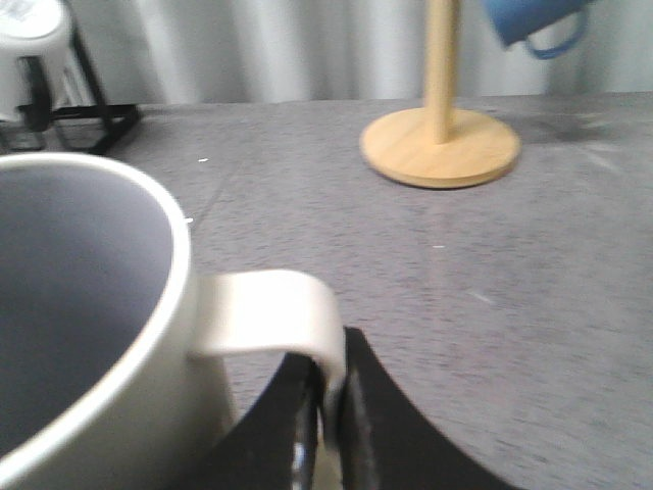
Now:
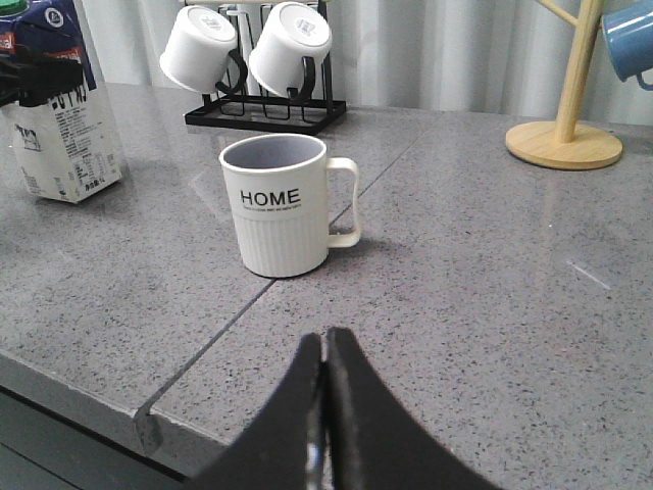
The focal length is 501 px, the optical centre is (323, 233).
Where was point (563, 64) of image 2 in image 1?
[419, 25]
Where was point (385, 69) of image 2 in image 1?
[185, 52]
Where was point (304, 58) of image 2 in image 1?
[21, 60]
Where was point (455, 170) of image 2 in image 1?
[300, 213]
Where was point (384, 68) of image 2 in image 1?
[183, 50]
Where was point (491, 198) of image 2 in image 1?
[358, 265]
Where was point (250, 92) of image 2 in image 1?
out of view
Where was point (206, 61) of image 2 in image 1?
out of view
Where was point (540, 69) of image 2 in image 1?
[390, 34]
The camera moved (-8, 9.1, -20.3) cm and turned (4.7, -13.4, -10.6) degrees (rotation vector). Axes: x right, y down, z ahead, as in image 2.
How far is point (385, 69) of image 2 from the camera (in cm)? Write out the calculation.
Same point in image 1: (185, 52)
Lens distortion: small
Corrected for the turn = (185, 52) rotated by (-4.7, 13.4, 10.6) degrees = (337, 91)
Disparity in x = 337 - 385 = -48 px
Pixels from centre = 337 - 323 = 14 px
Depth = (focal length · move right - pixels from centre · move ahead) / disparity = (501 · (-8) - 14 · (-20.3)) / (-48) = (-4008 - (-284.2)) / (-48) = -3723.8 / (-48) = 77.6 cm
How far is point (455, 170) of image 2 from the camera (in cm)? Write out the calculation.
Same point in image 1: (300, 213)
Lens distortion: small
Corrected for the turn = (300, 213) rotated by (-4.7, 13.4, 10.6) degrees = (418, 261)
Disparity in y = 261 - 170 = 91 px
Pixels from centre = 261 - 233 = 28 px
Depth = (focal length · move down - pixels from centre · move ahead) / disparity = (501 · 9.1 - 28 · (-20.3)) / 91 = (4559.1 - (-568.4)) / 91 = 5127.5 / 91 = 56.3 cm
